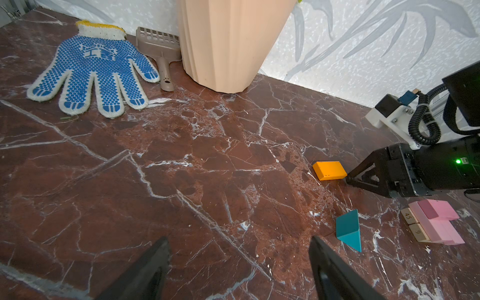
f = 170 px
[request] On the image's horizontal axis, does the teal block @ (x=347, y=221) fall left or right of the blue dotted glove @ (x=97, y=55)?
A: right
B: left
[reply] A: right
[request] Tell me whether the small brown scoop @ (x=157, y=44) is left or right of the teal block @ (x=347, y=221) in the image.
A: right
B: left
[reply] B: left
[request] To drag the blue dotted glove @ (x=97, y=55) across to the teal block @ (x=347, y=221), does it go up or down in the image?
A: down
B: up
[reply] A: down
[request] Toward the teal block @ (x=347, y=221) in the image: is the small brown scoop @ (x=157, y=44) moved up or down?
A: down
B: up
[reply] A: down
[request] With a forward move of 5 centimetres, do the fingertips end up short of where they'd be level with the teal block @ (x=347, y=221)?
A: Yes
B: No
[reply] A: Yes
